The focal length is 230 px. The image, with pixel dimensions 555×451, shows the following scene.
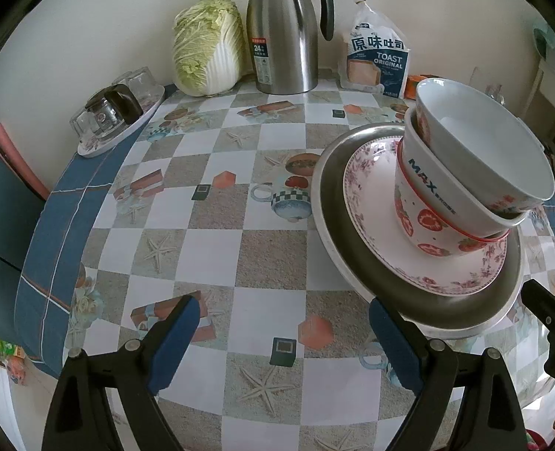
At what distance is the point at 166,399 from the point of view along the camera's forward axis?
0.15 m

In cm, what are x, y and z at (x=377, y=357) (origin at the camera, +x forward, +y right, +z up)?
(15.7, 8.6, -11.2)

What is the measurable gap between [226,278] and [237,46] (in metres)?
0.40

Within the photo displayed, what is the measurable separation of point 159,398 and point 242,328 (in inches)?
4.59

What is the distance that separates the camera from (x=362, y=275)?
141 mm

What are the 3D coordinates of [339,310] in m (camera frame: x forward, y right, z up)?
(0.183, 0.054, -0.075)

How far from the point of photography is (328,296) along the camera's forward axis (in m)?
0.19

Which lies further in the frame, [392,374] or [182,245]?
[182,245]

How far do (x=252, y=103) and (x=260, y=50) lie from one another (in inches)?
4.09

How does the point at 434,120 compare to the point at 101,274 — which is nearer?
the point at 434,120

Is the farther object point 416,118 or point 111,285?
point 111,285

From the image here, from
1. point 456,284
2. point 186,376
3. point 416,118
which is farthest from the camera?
point 186,376

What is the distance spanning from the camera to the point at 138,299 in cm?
20.5

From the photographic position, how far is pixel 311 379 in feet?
0.51

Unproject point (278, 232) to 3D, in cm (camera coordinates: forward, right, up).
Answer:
(23.0, 0.1, -0.7)

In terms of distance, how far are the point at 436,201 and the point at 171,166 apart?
1.063ft

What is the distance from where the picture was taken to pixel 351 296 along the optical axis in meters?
0.19

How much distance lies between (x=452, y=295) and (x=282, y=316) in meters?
0.14

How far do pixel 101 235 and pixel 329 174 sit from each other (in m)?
0.31

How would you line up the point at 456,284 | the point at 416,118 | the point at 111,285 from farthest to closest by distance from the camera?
1. the point at 111,285
2. the point at 456,284
3. the point at 416,118

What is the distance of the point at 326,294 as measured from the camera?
193mm

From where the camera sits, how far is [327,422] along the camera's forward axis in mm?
132

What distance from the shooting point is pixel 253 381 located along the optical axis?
15.8cm
